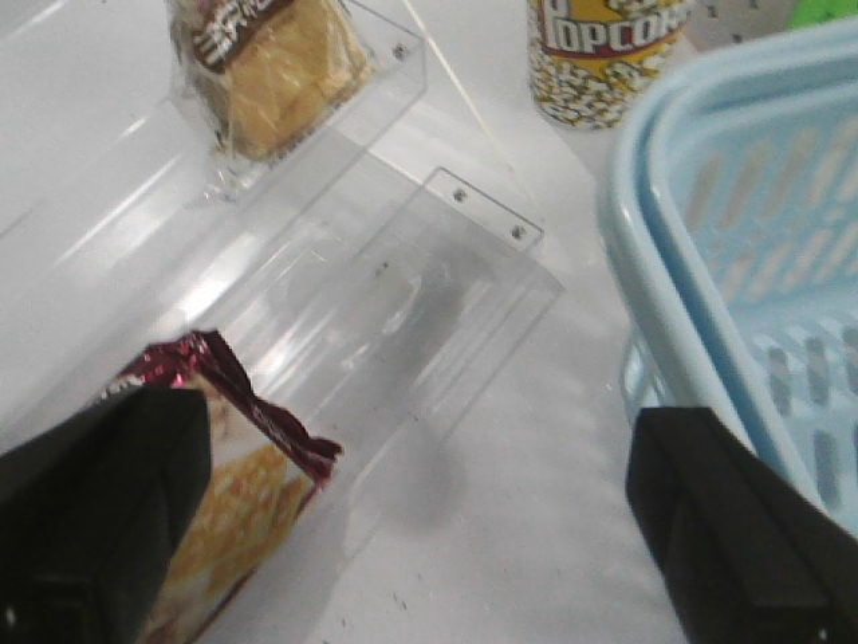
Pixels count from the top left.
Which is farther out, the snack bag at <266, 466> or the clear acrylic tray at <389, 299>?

The clear acrylic tray

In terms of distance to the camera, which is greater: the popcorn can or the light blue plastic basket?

The popcorn can

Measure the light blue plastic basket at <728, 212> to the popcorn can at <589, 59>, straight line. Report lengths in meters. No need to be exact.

0.16m

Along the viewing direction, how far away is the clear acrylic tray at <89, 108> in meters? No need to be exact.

0.50m

